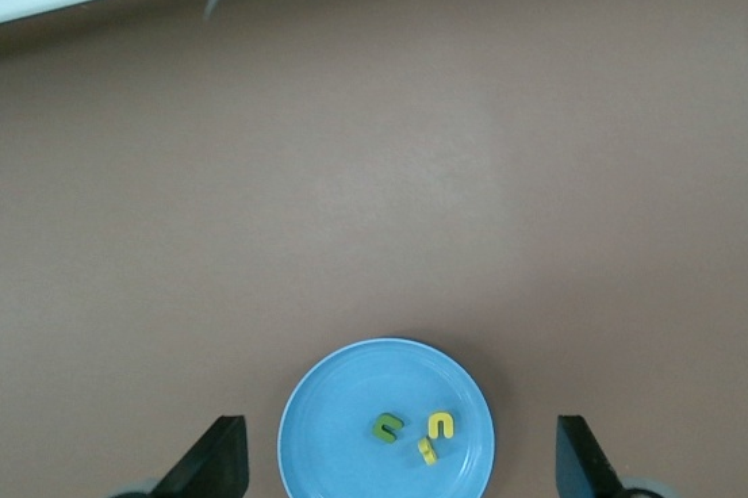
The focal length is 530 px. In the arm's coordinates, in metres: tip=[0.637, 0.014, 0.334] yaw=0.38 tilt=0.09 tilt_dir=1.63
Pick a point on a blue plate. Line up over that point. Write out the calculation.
Blue plate: pixel (368, 491)
Spot straight below the gripper: (416, 293)
Gap right in the image ≈ -0.049 m
Gap up in the image ≈ -0.185 m
Image right, in the arm's axes = (cos(yaw), sin(yaw)) = (cos(0.38), sin(0.38)) = (0.929, 0.371)
Image up, in the arm's axes = (-sin(yaw), cos(yaw)) = (-0.371, 0.929)
Move = gap right × image right + gap up × image up = -0.049 × (0.929, 0.371) + (-0.185) × (-0.371, 0.929) = (0.023, -0.190) m
Goal = tip + move = (0.637, 0.014) + (0.023, -0.190) = (0.660, -0.176) m
Length of the move = √(0.023² + (-0.190)²) = 0.191 m
Already lined up (within 0.02 m)? 0.191 ≥ 0.02, so no
